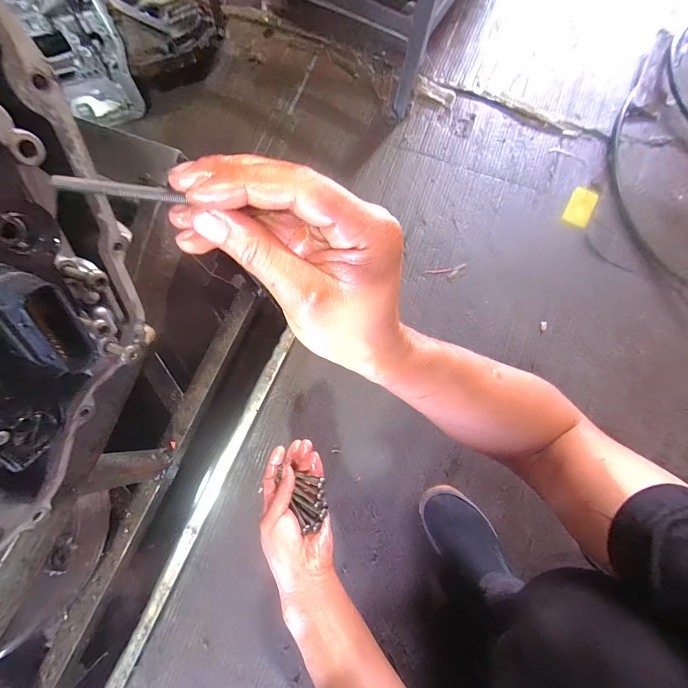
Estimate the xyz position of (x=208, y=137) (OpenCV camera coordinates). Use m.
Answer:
(-0.289, -0.439, 0.697)

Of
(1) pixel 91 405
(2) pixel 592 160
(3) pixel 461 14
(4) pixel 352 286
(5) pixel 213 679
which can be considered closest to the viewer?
(4) pixel 352 286

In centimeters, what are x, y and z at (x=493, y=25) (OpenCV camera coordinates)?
(38.1, -81.3, 83.5)

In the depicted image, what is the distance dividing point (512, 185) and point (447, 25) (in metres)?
0.462

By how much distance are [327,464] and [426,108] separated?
2.640 ft

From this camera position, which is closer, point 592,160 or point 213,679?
point 213,679

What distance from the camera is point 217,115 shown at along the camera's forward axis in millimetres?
729

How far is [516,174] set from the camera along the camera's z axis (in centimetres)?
71.7

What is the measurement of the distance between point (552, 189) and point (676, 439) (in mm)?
541

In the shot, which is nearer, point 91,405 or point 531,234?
point 91,405

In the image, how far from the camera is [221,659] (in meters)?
0.536

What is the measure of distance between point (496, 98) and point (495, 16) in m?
0.299

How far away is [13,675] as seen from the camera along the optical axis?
392mm

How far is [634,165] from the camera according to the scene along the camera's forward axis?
2.360 ft

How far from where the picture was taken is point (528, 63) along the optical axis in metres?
0.791

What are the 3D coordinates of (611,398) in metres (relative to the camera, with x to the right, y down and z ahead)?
(0.496, 0.101, 0.607)

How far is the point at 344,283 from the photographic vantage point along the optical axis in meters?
0.164

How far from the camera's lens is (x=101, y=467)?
31.2cm

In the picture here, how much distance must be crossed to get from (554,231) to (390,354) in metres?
0.657

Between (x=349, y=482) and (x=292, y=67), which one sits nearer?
(x=349, y=482)

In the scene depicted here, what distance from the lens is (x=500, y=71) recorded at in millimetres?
786

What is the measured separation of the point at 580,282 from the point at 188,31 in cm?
93.9

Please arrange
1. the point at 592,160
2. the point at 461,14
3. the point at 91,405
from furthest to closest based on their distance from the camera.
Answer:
the point at 461,14
the point at 592,160
the point at 91,405
